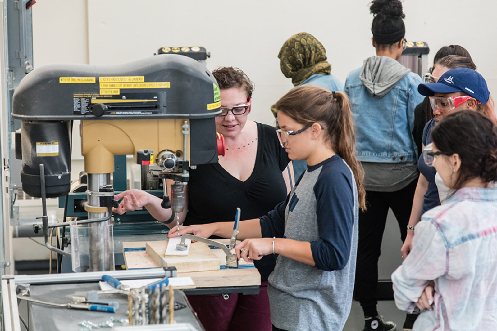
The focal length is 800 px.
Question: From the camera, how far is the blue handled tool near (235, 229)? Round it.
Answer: approx. 9 feet

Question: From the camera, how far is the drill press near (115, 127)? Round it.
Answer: approx. 8 feet

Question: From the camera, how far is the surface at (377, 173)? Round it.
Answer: approx. 13 feet

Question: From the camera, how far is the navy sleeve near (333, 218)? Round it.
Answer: approx. 8 feet

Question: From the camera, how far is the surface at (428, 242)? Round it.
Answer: approx. 8 feet

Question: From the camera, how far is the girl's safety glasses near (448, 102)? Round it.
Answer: approx. 10 feet

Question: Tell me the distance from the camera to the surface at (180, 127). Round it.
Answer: approx. 8 feet

